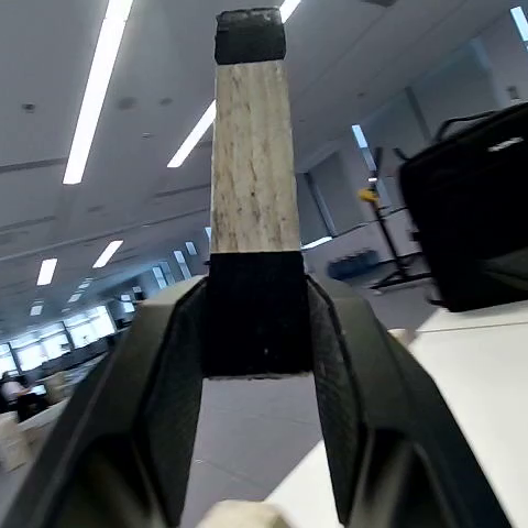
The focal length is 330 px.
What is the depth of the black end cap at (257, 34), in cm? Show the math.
Real size ≈ 2.8 cm
Edge pixels: (215, 38), (284, 32)
Apparent size = sqrt((284 - 215)^2 + (38 - 32)^2) = 69 px
Depth = focal length * real size / apparent size = 330 * 2.8 / 69 = 13.4 cm
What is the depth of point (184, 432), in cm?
7.4
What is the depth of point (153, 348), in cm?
6.3
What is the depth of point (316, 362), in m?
0.086
